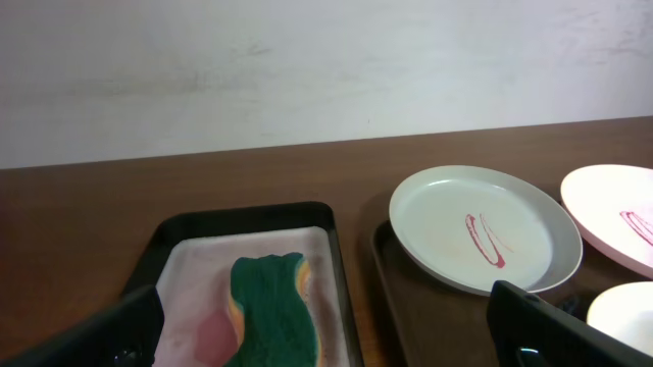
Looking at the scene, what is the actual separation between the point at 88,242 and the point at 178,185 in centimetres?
14.6

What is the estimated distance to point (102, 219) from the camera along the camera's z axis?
17.17 inches

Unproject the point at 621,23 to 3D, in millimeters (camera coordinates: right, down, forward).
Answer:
(518, -282, 577)

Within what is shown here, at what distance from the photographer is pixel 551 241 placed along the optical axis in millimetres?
338

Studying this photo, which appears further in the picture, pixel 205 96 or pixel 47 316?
pixel 205 96

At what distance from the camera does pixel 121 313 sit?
77 mm

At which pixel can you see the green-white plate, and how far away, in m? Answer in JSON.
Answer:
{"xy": [485, 228], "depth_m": 0.360}

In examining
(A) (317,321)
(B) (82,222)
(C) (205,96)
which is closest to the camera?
(A) (317,321)

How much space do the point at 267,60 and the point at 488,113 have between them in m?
0.428

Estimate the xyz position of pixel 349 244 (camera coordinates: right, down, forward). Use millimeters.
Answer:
(25, 67, 371)

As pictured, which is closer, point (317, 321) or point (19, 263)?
point (317, 321)

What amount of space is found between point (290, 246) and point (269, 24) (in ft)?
1.207

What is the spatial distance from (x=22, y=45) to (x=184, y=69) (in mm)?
240

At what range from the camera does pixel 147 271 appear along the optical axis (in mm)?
327

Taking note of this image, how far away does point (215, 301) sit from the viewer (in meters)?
0.300

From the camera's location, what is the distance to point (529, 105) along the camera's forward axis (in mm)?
640

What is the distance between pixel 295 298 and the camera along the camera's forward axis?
268mm

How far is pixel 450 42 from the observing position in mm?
568
